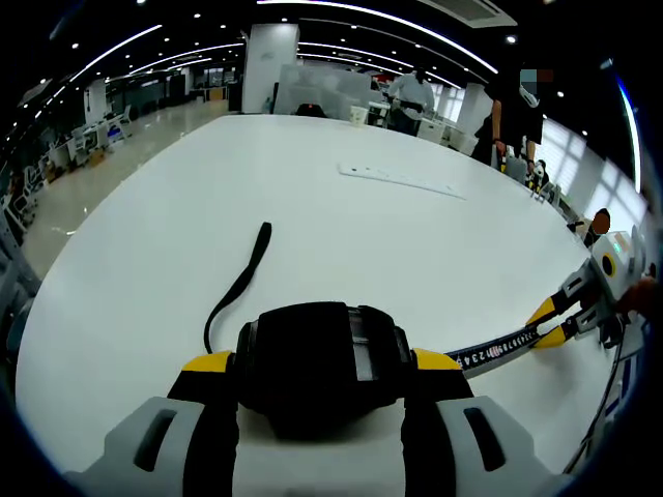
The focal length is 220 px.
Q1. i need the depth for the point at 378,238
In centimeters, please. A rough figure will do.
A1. It's about 27 centimeters away.

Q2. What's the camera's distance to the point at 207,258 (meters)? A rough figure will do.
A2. I'd estimate 0.21 meters.

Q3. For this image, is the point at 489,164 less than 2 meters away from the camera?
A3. Yes.

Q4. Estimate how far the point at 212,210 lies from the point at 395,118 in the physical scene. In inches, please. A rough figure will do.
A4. Estimated: 116 inches.

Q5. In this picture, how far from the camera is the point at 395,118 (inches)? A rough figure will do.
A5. 94 inches from the camera.

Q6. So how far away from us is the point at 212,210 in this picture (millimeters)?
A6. 263 millimeters or so.

